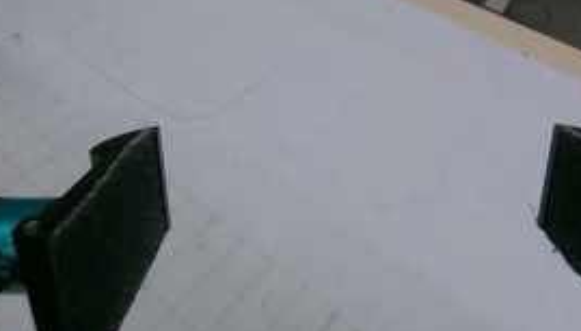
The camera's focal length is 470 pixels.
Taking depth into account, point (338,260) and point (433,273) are 4.8 cm apart.
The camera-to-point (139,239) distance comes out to 8.7 cm.
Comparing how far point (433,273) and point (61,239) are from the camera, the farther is point (433,273).
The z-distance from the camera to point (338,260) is 24.0 cm.
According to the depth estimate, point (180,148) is 27.8 cm from the camera.
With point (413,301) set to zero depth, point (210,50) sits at 10.8 cm.
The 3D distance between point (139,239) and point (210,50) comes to 26.8 cm.
